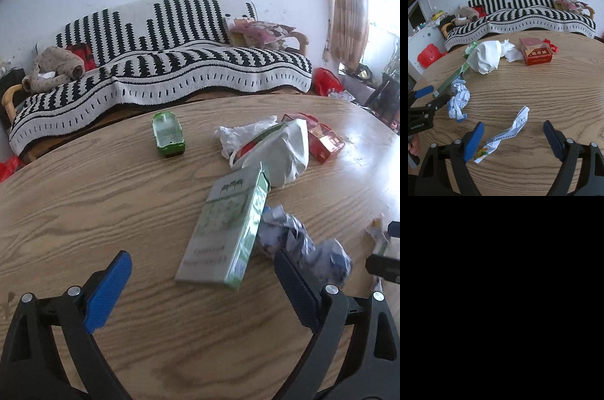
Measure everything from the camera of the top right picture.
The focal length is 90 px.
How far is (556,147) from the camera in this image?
2.67 inches

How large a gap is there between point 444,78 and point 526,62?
265 millimetres

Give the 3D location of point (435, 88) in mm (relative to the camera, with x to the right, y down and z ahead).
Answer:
(-247, -34, 250)

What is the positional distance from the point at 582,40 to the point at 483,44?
35.6cm

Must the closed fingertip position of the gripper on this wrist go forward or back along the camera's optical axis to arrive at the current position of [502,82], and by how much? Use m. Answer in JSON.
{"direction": "forward", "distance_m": 0.049}

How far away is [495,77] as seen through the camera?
0.622 ft

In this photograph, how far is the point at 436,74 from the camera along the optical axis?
0.311 m

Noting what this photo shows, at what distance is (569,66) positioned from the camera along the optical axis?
0.159 m

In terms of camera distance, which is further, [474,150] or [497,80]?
[497,80]

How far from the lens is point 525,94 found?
15.1 centimetres

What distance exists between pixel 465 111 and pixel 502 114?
0.250 ft

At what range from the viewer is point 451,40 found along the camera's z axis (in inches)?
29.28

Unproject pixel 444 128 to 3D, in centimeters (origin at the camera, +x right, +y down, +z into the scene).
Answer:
(-13.2, 6.4, 15.8)

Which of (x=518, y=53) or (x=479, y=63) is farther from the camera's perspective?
(x=518, y=53)

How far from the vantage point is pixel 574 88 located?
13.2 cm

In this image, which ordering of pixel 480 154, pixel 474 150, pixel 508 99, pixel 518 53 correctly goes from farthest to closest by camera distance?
pixel 518 53 → pixel 508 99 → pixel 480 154 → pixel 474 150

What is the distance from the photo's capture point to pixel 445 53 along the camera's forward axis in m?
0.865

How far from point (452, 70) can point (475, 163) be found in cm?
28.3

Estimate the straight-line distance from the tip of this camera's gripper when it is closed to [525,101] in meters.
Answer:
0.040

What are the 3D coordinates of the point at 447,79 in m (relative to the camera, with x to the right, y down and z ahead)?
(-0.120, -0.037, 0.158)

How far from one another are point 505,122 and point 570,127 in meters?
0.099

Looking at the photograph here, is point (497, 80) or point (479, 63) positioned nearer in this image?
point (479, 63)

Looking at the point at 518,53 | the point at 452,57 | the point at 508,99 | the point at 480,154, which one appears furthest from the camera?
the point at 452,57

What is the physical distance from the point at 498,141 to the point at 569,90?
0.464 ft

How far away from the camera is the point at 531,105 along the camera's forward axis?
0.138m

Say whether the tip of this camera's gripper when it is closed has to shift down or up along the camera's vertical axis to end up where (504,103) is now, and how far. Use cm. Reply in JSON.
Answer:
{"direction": "up", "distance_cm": 2.8}

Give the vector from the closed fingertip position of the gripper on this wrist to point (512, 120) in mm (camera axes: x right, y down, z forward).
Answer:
(-2, -4, 6)
